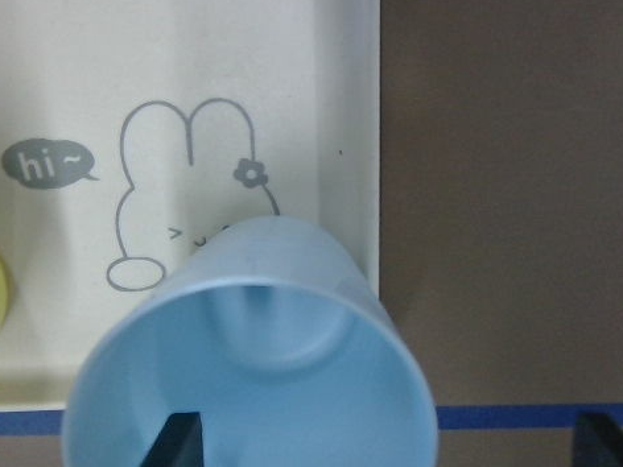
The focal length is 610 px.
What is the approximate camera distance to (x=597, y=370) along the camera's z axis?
0.724ft

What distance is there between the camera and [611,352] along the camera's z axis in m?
0.219

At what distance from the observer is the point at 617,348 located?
0.716ft

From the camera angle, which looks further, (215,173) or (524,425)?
(524,425)

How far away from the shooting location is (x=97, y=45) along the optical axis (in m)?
0.186

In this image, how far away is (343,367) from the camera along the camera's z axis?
19.8 centimetres

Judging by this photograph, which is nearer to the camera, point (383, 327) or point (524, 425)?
point (383, 327)

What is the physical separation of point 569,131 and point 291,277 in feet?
0.400

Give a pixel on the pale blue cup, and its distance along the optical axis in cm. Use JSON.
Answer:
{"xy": [251, 414], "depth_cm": 19.1}

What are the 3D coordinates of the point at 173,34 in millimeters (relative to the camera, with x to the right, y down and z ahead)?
(-42, -60, 185)

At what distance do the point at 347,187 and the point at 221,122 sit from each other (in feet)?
0.148

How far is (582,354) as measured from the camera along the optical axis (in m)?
0.219

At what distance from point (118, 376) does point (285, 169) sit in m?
0.082

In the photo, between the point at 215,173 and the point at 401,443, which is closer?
the point at 401,443

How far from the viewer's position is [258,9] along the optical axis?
18.2 cm

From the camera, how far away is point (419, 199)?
0.662 feet

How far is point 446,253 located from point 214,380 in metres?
0.086

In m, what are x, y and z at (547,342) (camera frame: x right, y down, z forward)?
(0.085, 0.039, 0.217)
